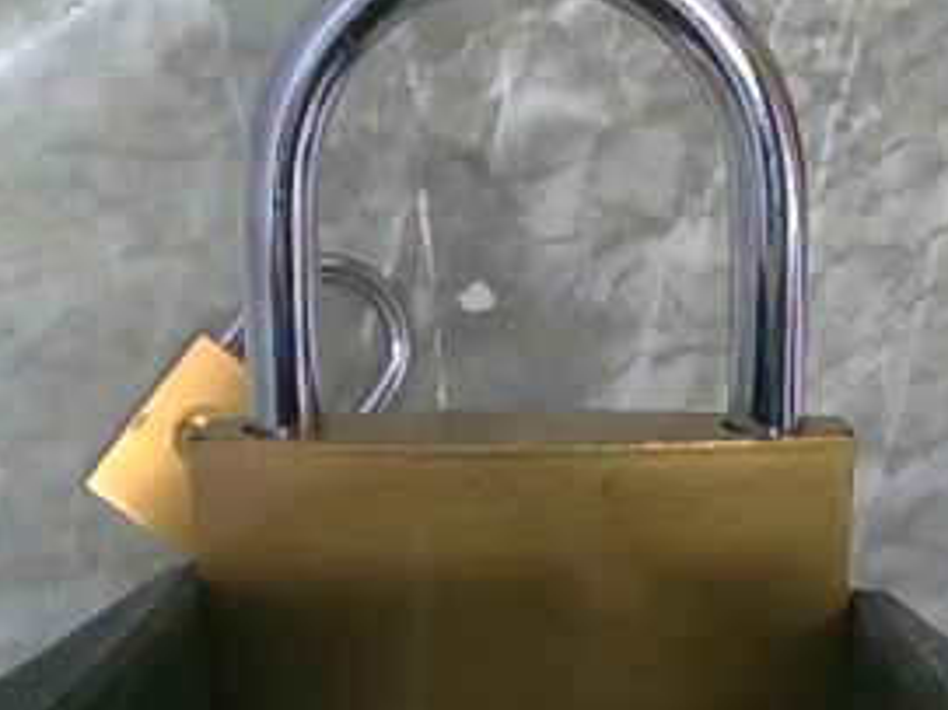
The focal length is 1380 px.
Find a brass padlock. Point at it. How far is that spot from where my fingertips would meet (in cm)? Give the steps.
Where the fingertips would meet: at (542, 612), depth ≈ 14.9 cm
Brass padlock: at (526, 648), depth ≈ 13.5 cm
Ahead = object depth - fingertip depth = 13.5 - 14.9 = -1.4 cm
Right of the fingertips ≈ -0.1 cm
Down from the fingertips ≈ 0.2 cm
Total distance = √(ahead² + right² + down²) = √((-1.4)² + (-0.1)² + 0.2²) = 1.4 cm
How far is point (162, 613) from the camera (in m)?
0.128
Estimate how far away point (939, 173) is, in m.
0.297
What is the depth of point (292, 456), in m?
0.133
